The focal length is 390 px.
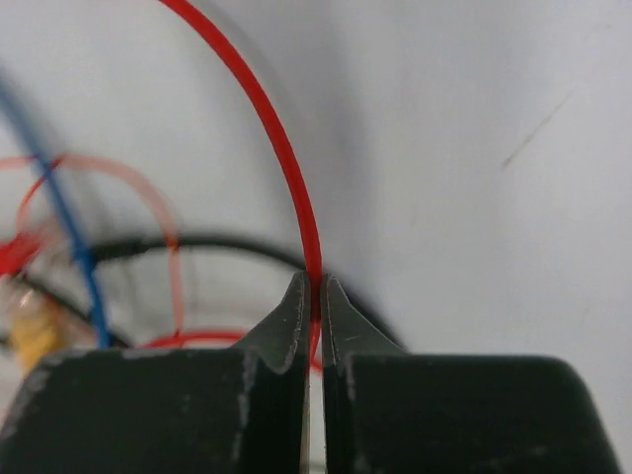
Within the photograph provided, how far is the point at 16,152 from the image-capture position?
0.619 ft

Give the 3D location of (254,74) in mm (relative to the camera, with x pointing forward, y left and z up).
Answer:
(158, 27, 68)

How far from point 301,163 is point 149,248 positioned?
3.31 inches

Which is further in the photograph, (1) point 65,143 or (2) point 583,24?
(1) point 65,143

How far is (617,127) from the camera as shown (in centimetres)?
14.1

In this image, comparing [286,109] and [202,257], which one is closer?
[286,109]

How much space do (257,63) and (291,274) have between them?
92 mm

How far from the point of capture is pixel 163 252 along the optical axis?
0.622 ft

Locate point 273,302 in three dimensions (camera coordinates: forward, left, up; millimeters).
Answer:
(187, 23, -31)

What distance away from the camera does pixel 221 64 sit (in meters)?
0.159

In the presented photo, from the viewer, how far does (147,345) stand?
0.207m

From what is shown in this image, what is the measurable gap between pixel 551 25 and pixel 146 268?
20.1 cm

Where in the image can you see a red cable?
(286, 158)

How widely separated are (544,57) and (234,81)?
119 mm

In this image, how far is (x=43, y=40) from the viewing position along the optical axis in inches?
6.70

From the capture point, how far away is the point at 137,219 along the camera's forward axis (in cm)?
18.7

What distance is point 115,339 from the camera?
0.203 meters

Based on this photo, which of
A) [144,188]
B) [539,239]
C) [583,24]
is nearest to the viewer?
[583,24]
